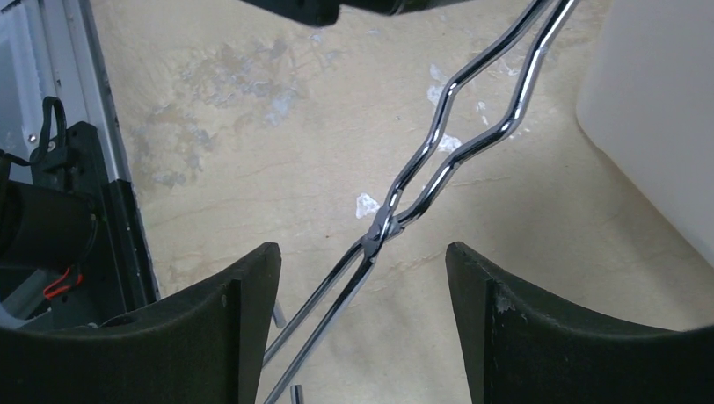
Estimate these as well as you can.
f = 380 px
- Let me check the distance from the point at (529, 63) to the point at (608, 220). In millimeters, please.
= 111
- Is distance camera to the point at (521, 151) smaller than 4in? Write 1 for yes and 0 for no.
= 0
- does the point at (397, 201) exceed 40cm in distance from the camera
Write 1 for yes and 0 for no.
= 0
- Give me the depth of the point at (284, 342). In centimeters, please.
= 26.0
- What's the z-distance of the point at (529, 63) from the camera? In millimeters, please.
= 245
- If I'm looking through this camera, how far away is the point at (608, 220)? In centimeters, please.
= 21.5
